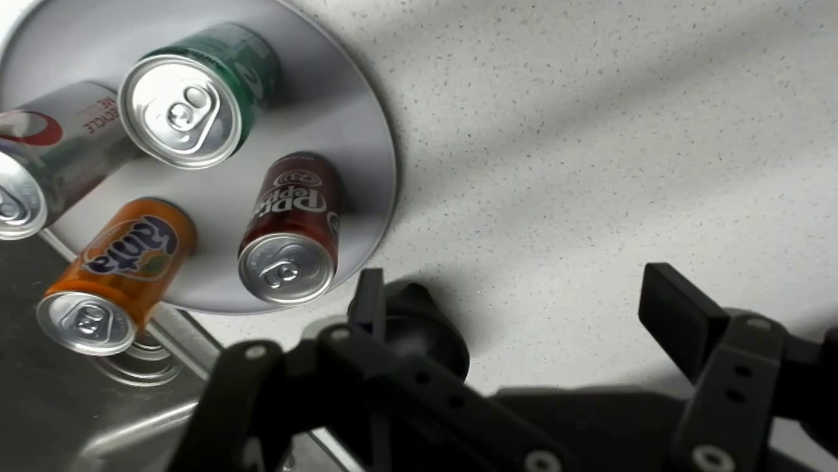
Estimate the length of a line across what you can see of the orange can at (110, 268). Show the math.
Actual size: about 5.5 cm
Endpoints: (86, 247), (152, 306)
Apparent size = sqrt((152 - 86)^2 + (306 - 247)^2) = 89 px
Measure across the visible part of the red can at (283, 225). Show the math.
Actual size: about 5.2 cm
Endpoints: (252, 215), (337, 243)
Apparent size = sqrt((337 - 252)^2 + (243 - 215)^2) = 89 px
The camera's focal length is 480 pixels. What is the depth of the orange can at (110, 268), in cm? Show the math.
Depth = focal length * actual size / apparent size = 480 * 5.5 / 89 = 29.7 cm
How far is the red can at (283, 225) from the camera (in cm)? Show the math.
Depth = focal length * actual size / apparent size = 480 * 5.2 / 89 = 28.0 cm
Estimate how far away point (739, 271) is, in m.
0.444
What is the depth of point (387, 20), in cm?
30.5
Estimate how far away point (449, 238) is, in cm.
40.2
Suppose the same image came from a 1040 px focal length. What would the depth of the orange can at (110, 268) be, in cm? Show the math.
Depth = focal length * actual size / apparent size = 1040 * 5.5 / 89 = 64.3 cm
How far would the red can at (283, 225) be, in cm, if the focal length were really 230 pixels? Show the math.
Depth = focal length * actual size / apparent size = 230 * 5.2 / 89 = 13.4 cm
